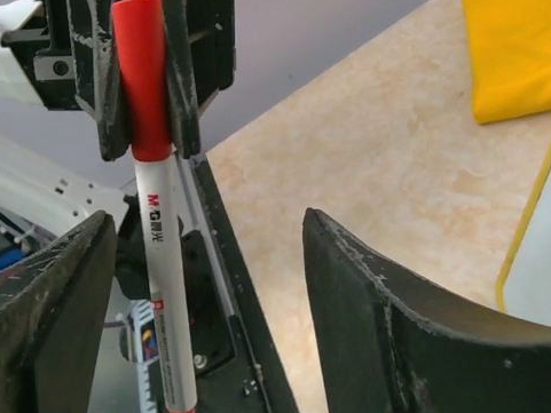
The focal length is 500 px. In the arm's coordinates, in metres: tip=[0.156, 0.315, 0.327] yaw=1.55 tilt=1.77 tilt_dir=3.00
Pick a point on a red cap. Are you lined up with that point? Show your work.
Red cap: at (136, 12)
Going straight down, the gripper lands at: (210, 219)
Gap right in the picture: about 0.017 m (measured in the arm's xy plane; from this camera angle, the point appears left of the landing spot)
Gap up in the picture: about 0.005 m
Picture right, in the arm's axes = (cos(yaw), sin(yaw)) = (cos(1.55), sin(1.55)) = (0.021, 1.000)
Picture up, in the arm's axes = (-sin(yaw), cos(yaw)) = (-1.000, 0.021)
Move = gap right * picture right + gap up * picture up = 0.017 * (0.021, 1.000) + 0.005 * (-1.000, 0.021) = (-0.005, 0.017) m
New position = tip + move = (0.156, 0.315) + (-0.005, 0.017) = (0.151, 0.332) m
Distance to move = sqrt((-0.005)^2 + 0.017^2) = 0.018 m
Lined up (within 0.02 m)? 0.018 < 0.02, so yes
